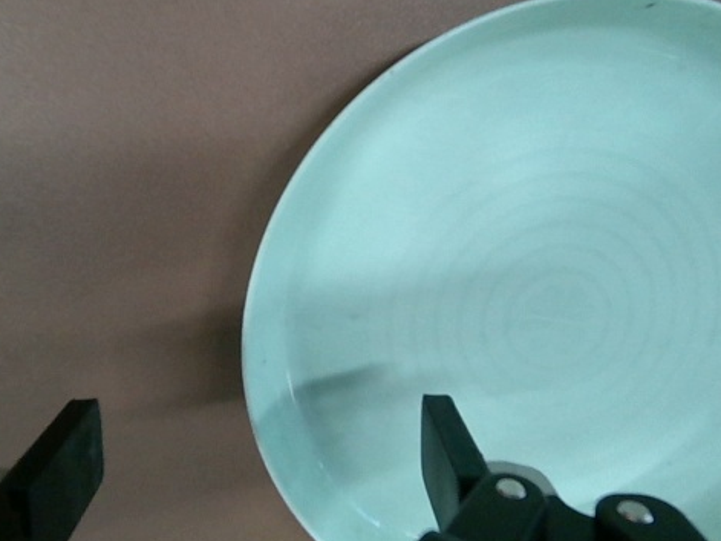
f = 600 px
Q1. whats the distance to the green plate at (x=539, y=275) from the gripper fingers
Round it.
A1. Something like 9 cm.

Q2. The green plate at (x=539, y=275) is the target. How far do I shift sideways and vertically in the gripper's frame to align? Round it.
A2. Move the gripper 8 cm right and 4 cm up.

